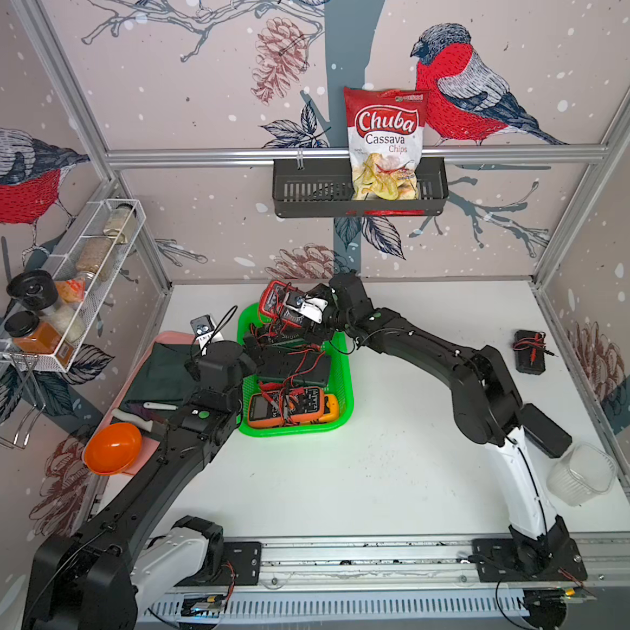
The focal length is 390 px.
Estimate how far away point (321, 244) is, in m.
1.203
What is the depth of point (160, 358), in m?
1.034
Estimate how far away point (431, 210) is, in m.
0.930
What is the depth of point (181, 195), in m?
1.066
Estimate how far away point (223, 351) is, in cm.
62.4
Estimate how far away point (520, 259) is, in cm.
122.9
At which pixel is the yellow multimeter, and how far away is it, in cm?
(330, 414), 89.3 cm
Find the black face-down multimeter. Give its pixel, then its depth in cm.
(299, 364), 91.8 cm
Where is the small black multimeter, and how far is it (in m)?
(529, 345), 1.018 m
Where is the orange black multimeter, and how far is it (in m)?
(290, 405), 0.865 m
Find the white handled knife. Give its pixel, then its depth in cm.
(133, 419), 91.6 cm
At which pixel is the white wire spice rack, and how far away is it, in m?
(105, 230), 0.852 m
